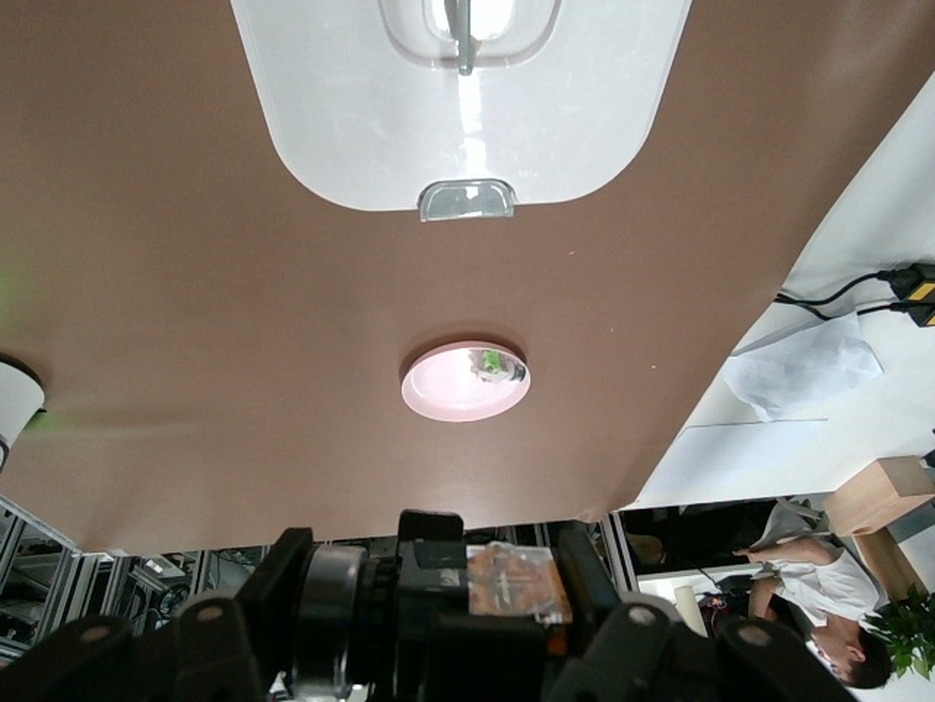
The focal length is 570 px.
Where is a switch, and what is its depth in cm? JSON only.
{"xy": [510, 582], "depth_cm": 13.6}
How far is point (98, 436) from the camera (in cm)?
84.7
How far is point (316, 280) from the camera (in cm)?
63.6
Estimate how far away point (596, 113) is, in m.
0.34
